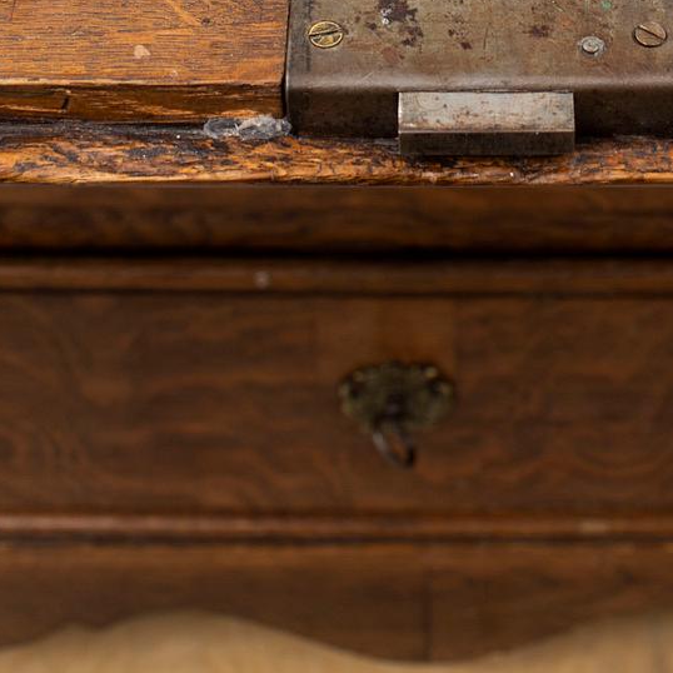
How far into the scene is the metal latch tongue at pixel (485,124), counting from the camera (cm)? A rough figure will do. 32 cm
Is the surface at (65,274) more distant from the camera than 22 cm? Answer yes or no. yes
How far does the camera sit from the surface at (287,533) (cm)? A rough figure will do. 44 cm
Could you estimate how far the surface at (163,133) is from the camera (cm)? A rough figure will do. 33 cm
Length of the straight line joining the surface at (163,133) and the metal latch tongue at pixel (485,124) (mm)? 68 mm
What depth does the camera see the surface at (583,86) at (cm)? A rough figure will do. 33 cm
